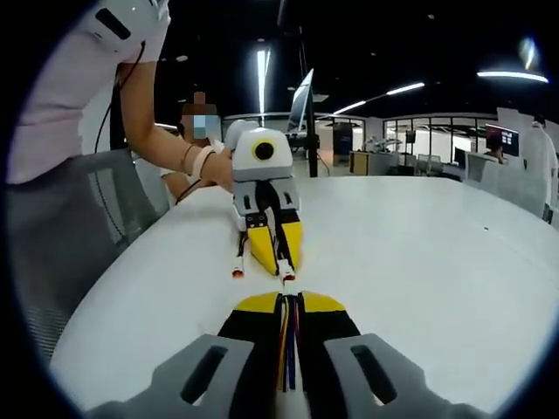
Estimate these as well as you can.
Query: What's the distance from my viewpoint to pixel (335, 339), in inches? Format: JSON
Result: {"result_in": 2.3}
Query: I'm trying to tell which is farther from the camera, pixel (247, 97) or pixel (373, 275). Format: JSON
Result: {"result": "pixel (247, 97)"}
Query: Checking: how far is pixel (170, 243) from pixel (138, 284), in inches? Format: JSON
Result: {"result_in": 3.4}
